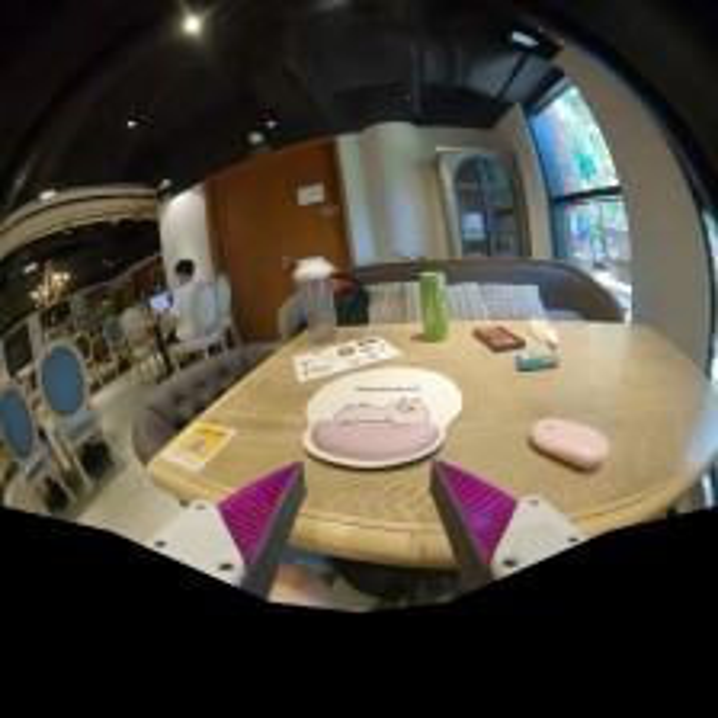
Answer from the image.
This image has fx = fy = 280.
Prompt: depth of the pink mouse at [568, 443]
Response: ~0.23 metres

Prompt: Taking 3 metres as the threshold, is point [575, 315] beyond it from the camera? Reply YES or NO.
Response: NO

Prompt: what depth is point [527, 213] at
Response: ~2.12 metres

